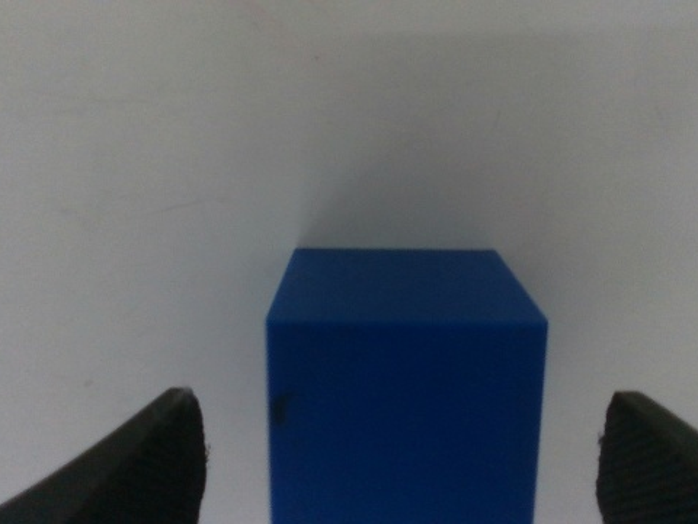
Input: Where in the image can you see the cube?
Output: 403,382
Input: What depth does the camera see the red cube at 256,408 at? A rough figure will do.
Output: Red cube not visible.
